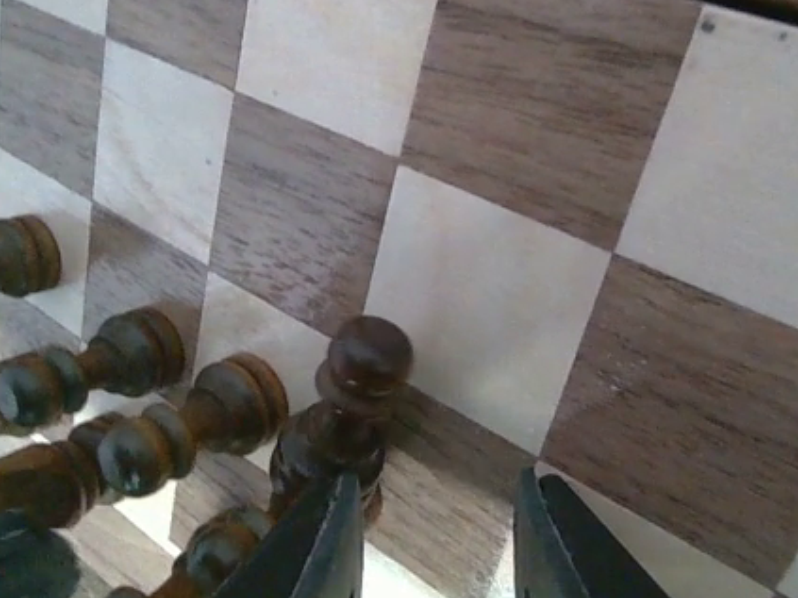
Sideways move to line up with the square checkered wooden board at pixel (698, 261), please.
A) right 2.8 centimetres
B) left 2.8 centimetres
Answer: A
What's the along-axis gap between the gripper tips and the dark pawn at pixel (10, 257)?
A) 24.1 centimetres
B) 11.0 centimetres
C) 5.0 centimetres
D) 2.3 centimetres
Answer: C
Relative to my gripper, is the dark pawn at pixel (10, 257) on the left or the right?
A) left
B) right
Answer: A
